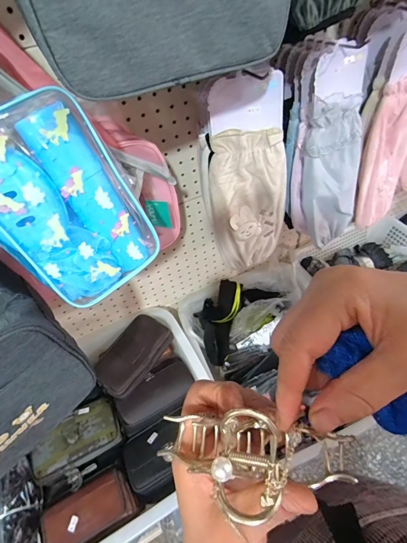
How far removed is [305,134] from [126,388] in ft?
1.961

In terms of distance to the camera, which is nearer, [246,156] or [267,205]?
[246,156]

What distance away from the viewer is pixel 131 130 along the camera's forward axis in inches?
19.21

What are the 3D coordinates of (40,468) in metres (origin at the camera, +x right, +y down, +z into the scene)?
(-0.313, 0.379, 0.597)

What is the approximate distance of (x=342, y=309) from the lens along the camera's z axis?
155 mm

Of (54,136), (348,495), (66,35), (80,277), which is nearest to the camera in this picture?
(66,35)

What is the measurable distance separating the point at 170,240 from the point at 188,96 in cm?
23.7

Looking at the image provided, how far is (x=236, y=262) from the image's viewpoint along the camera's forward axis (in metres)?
0.605

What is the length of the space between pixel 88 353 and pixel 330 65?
75.1 cm

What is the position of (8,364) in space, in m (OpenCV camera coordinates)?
(-0.186, 0.089, 0.296)

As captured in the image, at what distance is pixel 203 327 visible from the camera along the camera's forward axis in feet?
2.599

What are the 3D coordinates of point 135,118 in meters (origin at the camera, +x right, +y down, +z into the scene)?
(-0.106, -0.239, 0.485)

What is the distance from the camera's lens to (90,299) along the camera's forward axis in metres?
0.369

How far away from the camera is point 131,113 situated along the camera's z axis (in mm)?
478

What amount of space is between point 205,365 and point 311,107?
0.542 meters

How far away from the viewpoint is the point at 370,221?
684mm

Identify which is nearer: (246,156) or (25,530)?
(246,156)

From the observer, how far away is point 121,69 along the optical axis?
0.271m

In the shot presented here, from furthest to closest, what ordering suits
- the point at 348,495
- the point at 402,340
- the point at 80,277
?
the point at 348,495 → the point at 80,277 → the point at 402,340

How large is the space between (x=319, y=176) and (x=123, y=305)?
513 mm

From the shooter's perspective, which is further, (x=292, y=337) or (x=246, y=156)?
(x=246, y=156)

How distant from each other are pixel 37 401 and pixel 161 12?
0.427 meters

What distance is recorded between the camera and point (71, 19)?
0.237m
